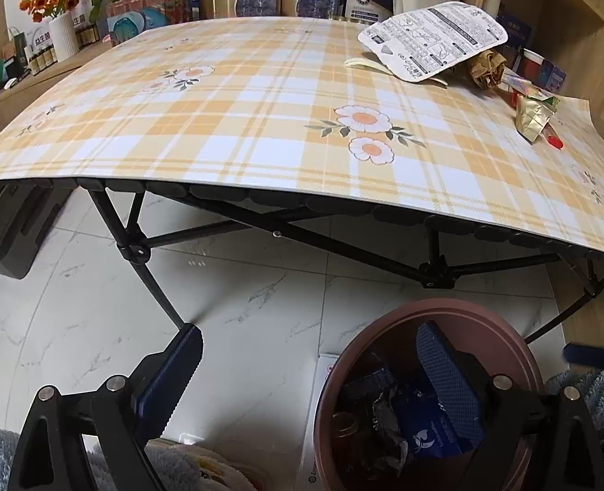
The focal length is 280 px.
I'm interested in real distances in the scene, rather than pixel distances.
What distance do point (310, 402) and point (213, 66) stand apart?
0.561 metres

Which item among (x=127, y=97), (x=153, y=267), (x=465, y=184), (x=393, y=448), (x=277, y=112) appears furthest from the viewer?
(x=153, y=267)

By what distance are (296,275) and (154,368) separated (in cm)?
59.6

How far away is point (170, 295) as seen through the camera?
0.612 m

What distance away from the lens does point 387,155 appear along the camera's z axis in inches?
5.90

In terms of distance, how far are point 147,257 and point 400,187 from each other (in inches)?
12.62

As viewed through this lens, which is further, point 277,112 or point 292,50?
point 292,50

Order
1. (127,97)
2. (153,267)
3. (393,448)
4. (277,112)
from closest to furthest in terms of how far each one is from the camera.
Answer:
(277,112) → (127,97) → (393,448) → (153,267)

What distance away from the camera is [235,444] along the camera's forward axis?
43.7 centimetres

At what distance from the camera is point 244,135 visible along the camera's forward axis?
15.3 centimetres

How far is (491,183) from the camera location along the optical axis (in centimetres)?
14.6

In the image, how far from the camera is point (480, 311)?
263mm

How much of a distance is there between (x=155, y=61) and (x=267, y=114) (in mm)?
232

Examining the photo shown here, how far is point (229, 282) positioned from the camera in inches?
25.39

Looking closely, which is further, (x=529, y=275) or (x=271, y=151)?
(x=529, y=275)

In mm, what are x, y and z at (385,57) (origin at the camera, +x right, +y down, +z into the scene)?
(87, -200, 243)

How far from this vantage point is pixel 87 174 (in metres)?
0.131

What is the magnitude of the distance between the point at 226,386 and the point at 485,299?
68.5cm

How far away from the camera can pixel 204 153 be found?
0.142 meters

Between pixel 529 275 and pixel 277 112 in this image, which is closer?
pixel 277 112

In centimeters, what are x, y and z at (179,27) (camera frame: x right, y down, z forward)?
(-25.7, -44.9, 41.5)

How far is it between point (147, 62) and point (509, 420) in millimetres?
428

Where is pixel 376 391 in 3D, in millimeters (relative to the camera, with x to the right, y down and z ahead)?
(111, 222, 379)
